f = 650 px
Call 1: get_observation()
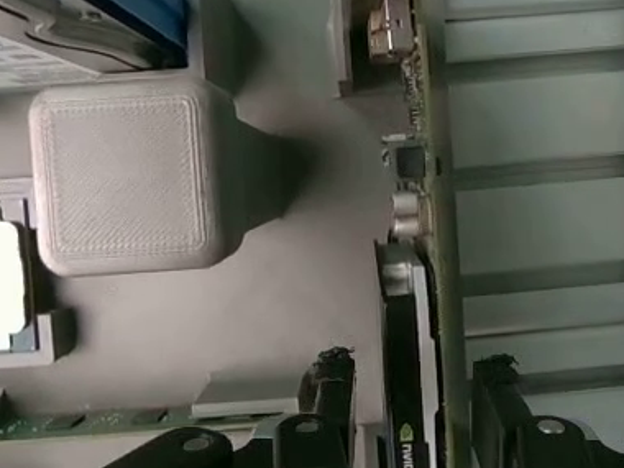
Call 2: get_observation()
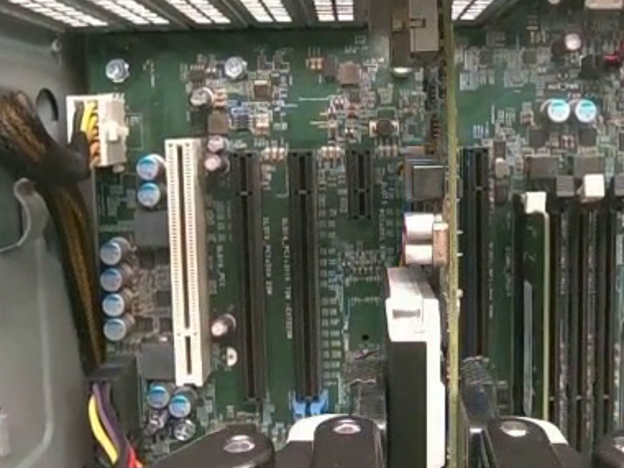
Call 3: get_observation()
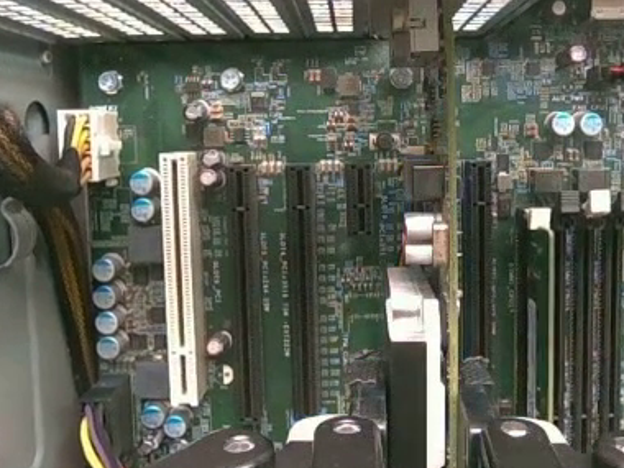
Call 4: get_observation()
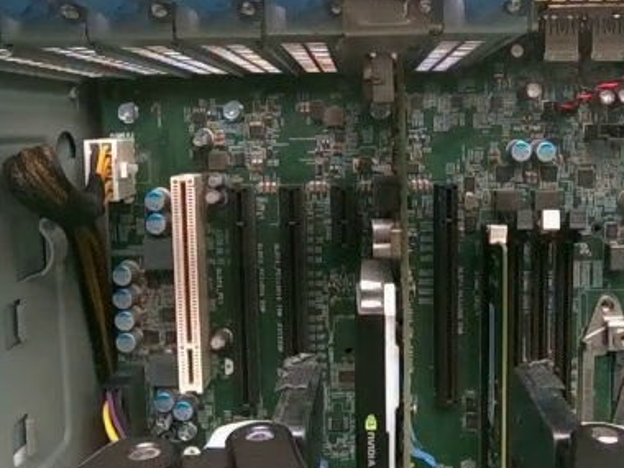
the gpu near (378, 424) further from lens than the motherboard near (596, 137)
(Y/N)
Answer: N
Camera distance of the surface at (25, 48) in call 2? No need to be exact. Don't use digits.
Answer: eight inches
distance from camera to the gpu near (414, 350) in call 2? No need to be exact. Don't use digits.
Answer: five inches
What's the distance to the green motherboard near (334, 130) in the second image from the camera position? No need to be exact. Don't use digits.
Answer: nine inches
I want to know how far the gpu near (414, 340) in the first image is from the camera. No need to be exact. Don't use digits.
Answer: six inches
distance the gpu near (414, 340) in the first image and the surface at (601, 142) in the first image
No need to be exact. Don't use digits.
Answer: five inches
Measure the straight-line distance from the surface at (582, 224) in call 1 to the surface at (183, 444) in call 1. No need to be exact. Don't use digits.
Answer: seven inches
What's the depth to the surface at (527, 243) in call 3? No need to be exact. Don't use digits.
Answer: eight inches
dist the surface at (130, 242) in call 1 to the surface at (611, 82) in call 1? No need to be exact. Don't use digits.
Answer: eight inches
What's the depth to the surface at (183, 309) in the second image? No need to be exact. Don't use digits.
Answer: nine inches
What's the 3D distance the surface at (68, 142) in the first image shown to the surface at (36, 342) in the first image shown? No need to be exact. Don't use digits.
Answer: six inches
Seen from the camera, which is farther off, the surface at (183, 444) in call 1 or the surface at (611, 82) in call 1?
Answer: the surface at (611, 82) in call 1
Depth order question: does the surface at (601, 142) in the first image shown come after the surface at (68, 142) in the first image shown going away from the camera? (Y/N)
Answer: Y
